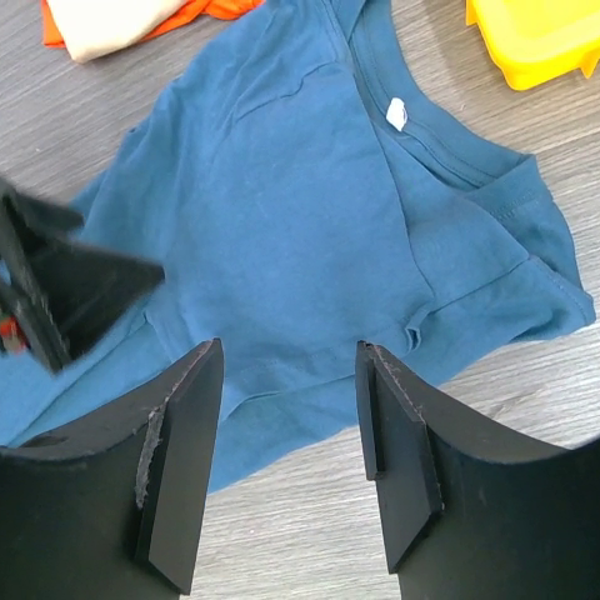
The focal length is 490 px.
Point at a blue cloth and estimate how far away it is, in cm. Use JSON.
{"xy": [311, 228], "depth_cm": 32.3}
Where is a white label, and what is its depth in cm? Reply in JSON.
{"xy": [398, 113], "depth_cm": 30.4}
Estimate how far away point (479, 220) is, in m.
0.27
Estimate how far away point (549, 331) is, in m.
0.26
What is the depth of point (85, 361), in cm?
36.8
